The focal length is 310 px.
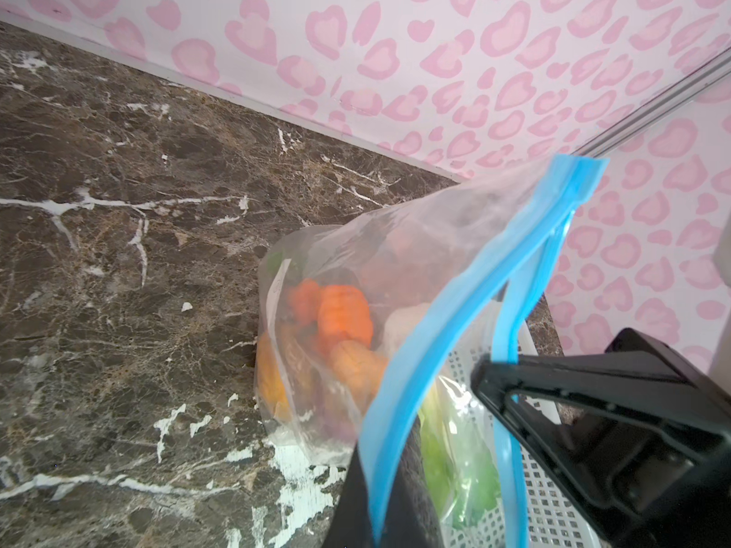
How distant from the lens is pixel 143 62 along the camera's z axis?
0.399 m

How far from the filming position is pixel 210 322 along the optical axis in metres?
0.333

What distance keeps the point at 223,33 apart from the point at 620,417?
0.532m

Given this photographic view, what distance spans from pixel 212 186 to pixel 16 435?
27.4cm

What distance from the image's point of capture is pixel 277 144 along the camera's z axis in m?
0.463

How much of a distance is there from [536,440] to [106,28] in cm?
57.9

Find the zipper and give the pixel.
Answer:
[419, 361]

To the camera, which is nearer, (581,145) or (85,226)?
(85,226)

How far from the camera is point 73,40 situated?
0.365 metres

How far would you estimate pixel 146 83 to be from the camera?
39.0 cm

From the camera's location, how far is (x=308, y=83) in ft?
1.584

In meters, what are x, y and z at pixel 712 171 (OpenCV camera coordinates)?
(0.644, -0.178, 0.554)

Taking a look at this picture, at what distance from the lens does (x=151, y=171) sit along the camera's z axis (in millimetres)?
356

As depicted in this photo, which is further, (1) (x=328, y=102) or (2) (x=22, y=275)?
(1) (x=328, y=102)

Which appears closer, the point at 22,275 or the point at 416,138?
the point at 22,275

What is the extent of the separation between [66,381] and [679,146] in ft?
3.235

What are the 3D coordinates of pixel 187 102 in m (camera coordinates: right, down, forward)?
(-0.235, -0.212, 0.410)

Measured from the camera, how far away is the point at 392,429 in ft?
0.249
